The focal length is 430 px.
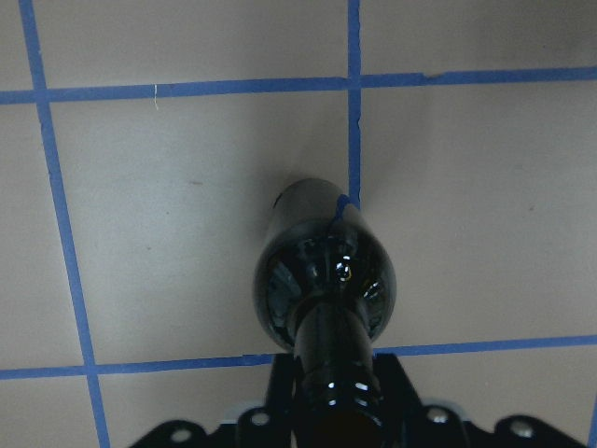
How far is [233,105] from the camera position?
0.336 meters

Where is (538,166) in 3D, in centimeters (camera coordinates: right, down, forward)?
(19.6, -4.7, 35.8)

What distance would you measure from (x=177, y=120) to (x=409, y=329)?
269mm

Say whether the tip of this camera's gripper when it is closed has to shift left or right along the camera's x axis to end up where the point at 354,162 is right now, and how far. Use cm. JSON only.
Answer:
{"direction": "right", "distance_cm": 3.0}

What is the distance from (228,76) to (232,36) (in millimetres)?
28

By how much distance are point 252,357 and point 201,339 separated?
49 millimetres

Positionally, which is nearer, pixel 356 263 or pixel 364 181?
pixel 356 263

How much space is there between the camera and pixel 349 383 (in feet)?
0.424

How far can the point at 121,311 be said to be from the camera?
377 millimetres

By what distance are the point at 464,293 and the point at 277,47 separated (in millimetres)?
262

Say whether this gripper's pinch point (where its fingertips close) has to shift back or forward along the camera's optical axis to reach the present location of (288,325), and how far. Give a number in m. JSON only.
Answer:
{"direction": "forward", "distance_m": 0.034}

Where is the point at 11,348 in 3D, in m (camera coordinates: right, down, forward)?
(-0.259, 0.112, 0.382)

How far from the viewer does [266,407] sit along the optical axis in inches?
4.60

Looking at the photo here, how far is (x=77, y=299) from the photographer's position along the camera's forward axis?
1.223 feet

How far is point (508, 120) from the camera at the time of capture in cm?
34.7

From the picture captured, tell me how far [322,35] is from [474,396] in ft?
1.161

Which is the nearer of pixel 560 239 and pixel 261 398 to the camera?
pixel 560 239

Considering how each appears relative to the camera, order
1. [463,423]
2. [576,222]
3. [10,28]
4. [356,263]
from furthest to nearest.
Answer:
[576,222] > [10,28] > [356,263] > [463,423]

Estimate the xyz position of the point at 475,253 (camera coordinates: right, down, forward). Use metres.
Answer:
(0.150, 0.026, 0.376)

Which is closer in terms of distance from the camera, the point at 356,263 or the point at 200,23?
the point at 356,263

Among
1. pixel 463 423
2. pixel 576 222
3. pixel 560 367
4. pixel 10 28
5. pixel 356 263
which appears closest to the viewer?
pixel 463 423

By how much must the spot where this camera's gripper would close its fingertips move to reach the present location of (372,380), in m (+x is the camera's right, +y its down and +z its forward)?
(0.010, -0.010, -0.027)

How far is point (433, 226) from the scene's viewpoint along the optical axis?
0.368m

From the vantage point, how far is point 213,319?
0.382 m

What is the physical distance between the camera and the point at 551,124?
13.75 inches

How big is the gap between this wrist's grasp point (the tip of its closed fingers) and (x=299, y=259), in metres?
0.059

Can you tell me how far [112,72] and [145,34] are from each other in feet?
0.125
